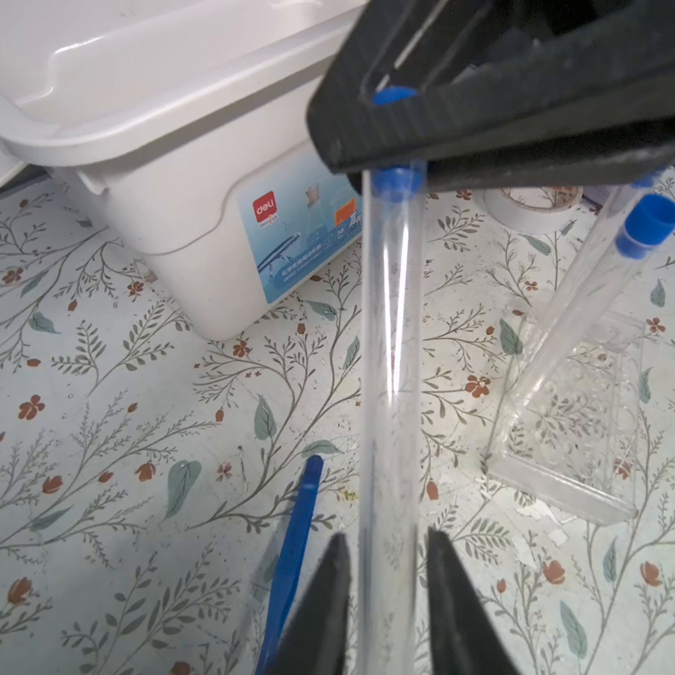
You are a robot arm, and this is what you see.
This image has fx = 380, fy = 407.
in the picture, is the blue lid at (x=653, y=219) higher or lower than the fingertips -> higher
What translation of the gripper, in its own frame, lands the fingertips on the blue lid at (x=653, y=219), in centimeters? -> right: 9.8 cm / up: 6.2 cm / forward: 7.7 cm
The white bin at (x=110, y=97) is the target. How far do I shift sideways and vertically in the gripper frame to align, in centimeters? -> left: 21.9 cm / up: 11.3 cm
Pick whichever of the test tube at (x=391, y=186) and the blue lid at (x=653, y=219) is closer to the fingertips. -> the test tube
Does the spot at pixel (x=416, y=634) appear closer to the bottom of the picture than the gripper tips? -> yes
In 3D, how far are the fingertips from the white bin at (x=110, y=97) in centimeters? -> 38.5 cm
